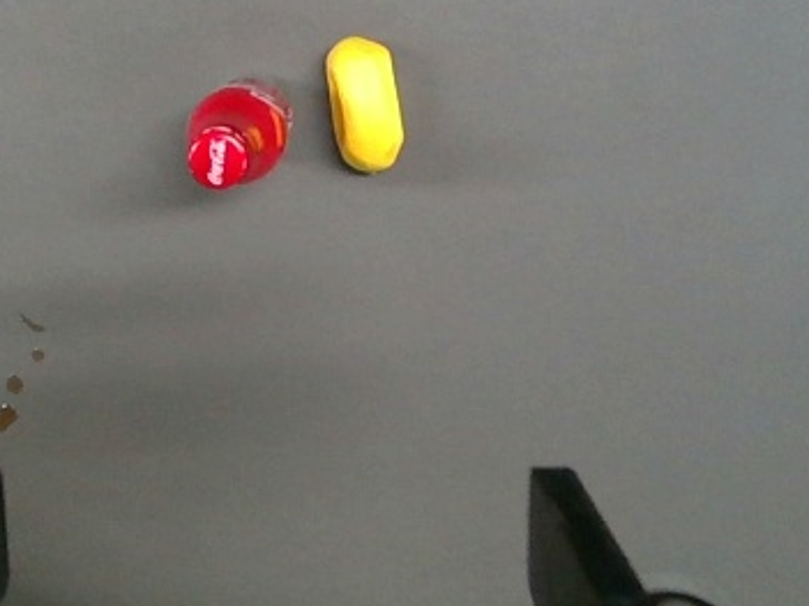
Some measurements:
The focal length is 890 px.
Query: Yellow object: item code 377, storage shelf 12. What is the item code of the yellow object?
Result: 377
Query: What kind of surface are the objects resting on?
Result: They are on a plain, flat grey surface.
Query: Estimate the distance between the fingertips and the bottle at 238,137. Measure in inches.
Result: 10.2
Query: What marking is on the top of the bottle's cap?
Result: White Coca-Cola lettering
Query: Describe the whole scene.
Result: A red bottle with a red cap and a rounded yellow object sit near each other towards the top of a mostly empty grey surface. A few brown spots are at the left edge. Dark parts, probably of a gripper, poke in at the bottom.
